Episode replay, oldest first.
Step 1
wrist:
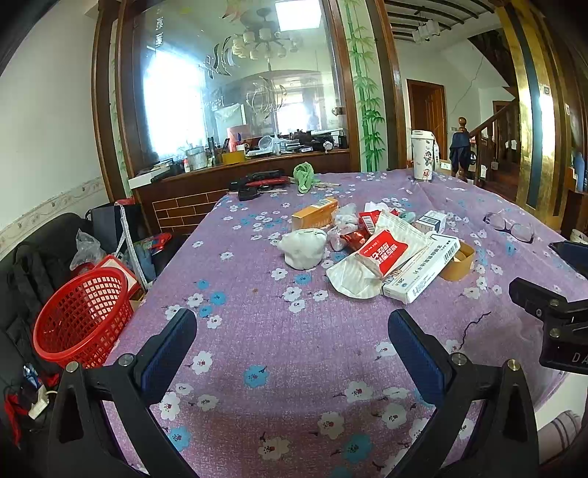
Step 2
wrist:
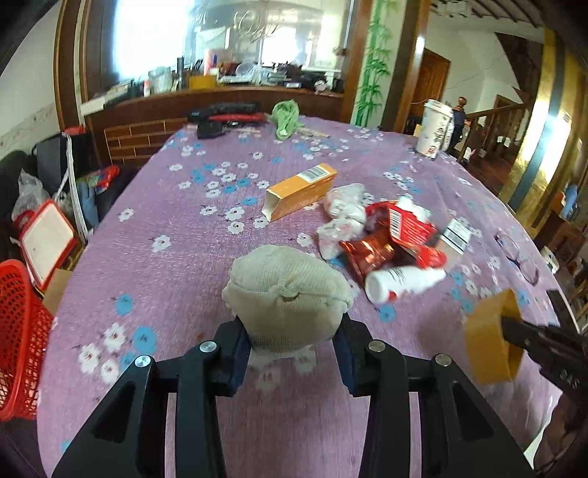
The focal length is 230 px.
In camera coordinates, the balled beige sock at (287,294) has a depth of 8.8 cm.
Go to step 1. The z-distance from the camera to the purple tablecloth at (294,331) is 21.7 cm.
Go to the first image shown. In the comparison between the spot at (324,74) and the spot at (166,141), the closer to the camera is the spot at (324,74).
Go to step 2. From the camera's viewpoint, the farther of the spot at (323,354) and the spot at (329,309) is the spot at (323,354).
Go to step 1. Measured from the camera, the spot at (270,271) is 31.9 cm away.
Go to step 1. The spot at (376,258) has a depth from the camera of 23.5 cm.
